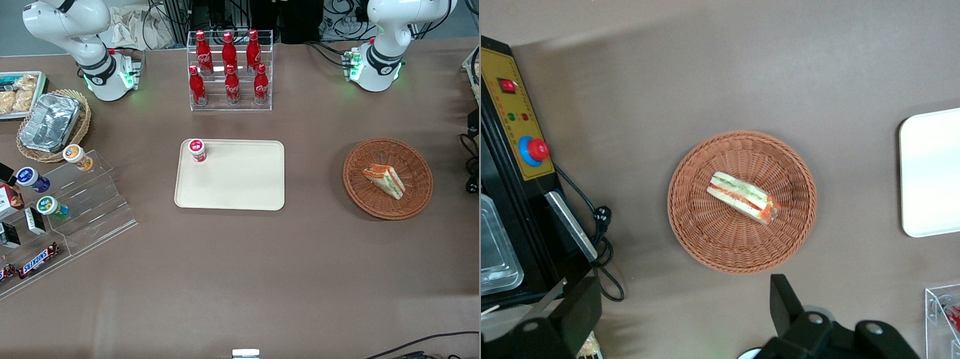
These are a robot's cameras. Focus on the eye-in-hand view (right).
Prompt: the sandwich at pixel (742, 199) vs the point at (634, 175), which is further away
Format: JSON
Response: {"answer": "point at (634, 175)"}

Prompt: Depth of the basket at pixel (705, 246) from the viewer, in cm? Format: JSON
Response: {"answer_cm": 61.9}

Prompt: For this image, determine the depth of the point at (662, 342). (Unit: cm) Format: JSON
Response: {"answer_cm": 70.5}

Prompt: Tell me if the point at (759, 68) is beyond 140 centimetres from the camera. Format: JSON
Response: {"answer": false}

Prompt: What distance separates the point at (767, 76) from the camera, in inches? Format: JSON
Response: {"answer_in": 22.6}

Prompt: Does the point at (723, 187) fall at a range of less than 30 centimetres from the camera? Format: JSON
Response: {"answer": false}

